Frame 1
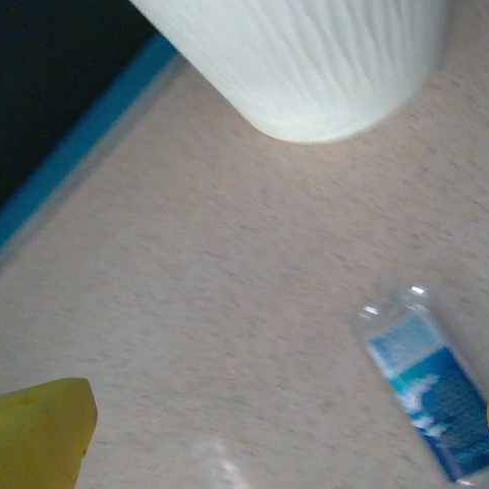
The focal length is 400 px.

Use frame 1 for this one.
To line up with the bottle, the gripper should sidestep right.
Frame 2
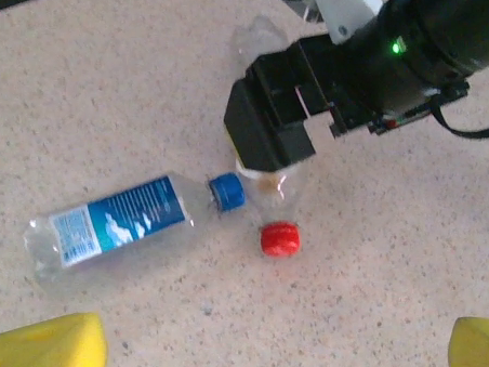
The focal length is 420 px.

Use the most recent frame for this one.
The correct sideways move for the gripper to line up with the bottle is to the left.
